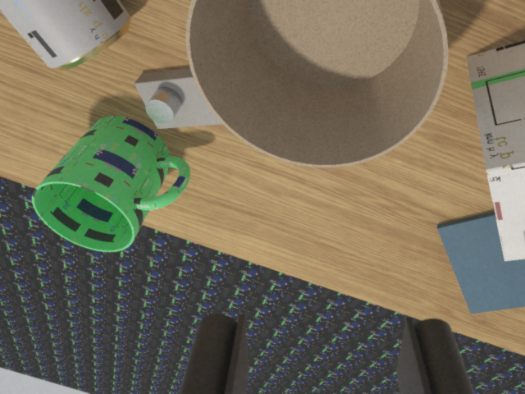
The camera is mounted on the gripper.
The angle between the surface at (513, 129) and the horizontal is 90 deg.
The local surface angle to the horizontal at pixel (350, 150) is 88 deg.
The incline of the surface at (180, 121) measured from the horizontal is 0 deg.
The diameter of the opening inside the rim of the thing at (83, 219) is 82 mm.
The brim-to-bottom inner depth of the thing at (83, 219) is 85 mm.
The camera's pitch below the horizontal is 42 deg.
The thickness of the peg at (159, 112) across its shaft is 22 mm.
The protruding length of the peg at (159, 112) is 19 mm.
